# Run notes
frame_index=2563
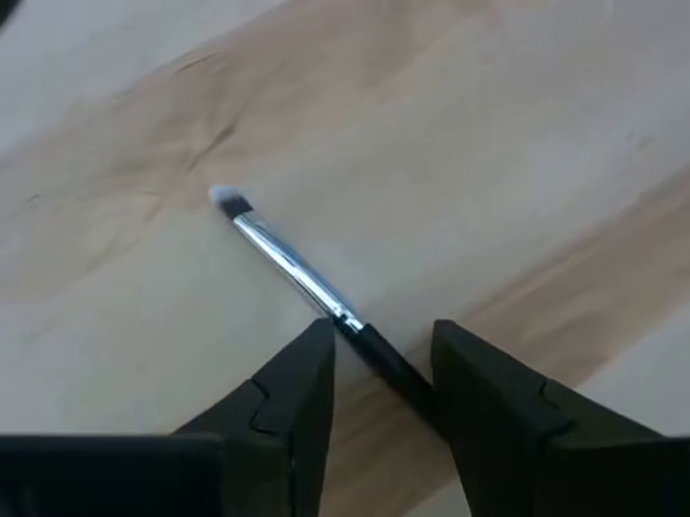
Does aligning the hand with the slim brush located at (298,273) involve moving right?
No.
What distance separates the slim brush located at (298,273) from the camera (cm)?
10.2cm.
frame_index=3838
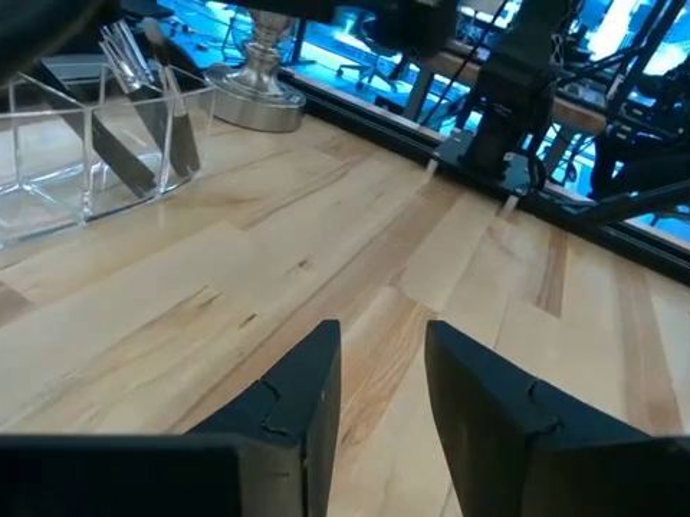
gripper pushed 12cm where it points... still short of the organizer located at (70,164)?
Yes.
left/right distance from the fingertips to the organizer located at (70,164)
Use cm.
Left by 22.5cm.
